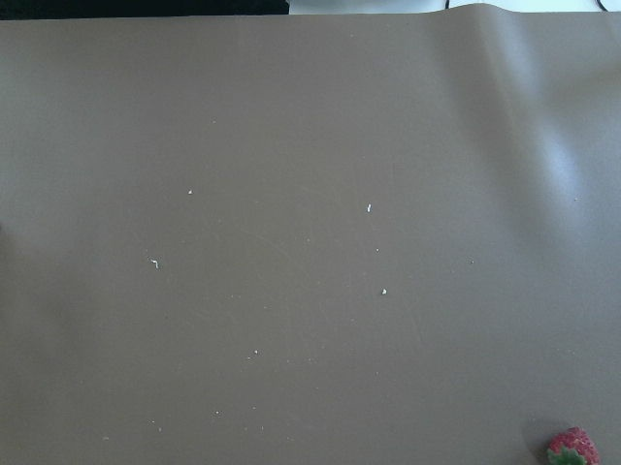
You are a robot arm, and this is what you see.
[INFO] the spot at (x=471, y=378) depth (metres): 0.34
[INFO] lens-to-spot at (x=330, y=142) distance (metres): 0.39
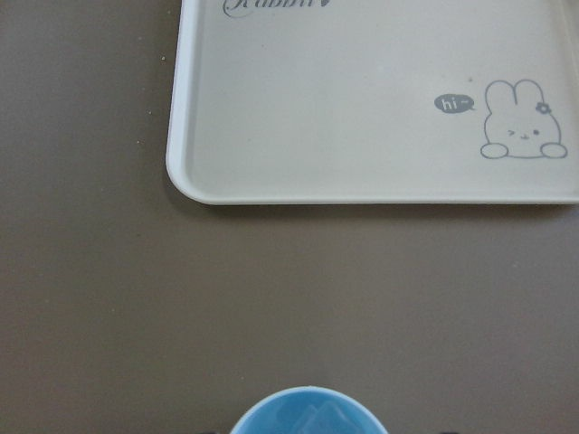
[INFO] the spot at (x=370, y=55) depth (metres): 0.32
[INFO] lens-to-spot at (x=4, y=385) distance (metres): 0.26
